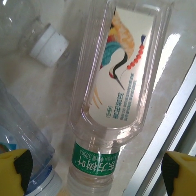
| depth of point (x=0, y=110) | 15.9 cm |
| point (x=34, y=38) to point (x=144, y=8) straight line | 10.4 cm |
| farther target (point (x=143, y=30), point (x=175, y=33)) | point (x=175, y=33) |
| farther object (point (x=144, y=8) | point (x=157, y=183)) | point (x=157, y=183) |
